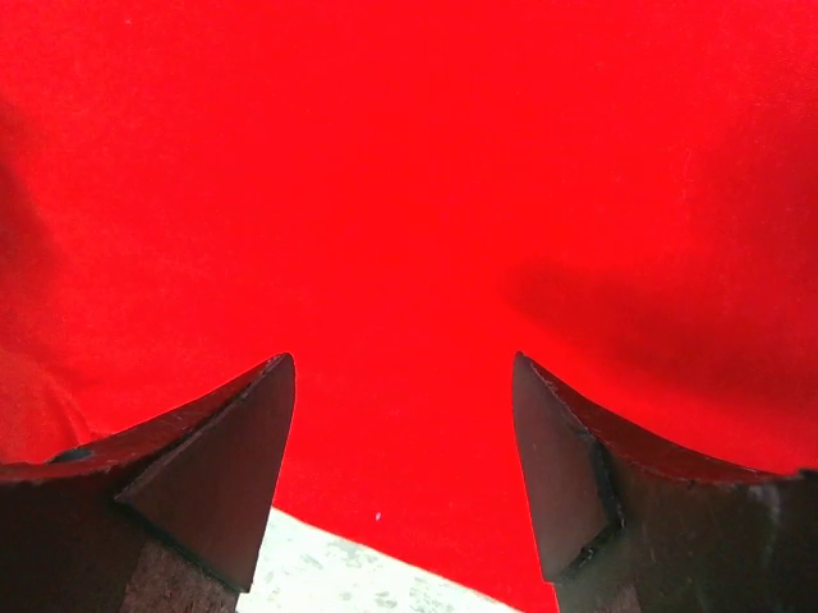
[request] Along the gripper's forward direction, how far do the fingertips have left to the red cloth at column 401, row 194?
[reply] Looks like 7.9 centimetres.
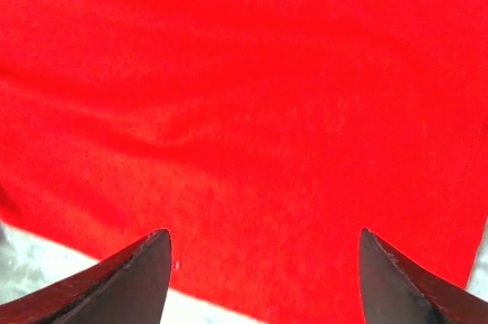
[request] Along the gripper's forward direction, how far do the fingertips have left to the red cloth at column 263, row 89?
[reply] Looks like 11.5 centimetres.
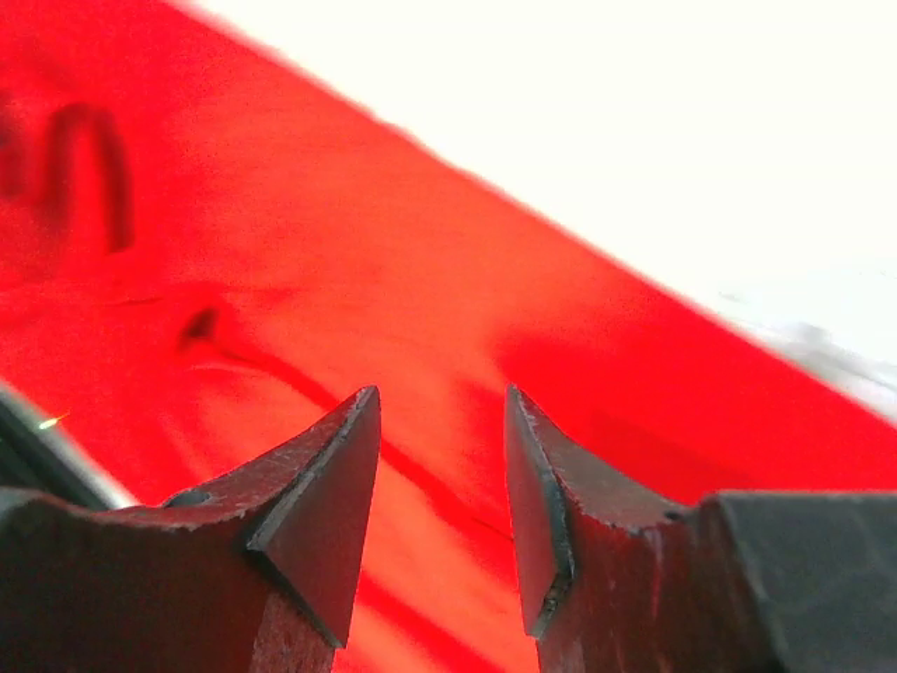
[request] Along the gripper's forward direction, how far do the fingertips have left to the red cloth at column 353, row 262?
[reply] Looks like 7.0 centimetres.
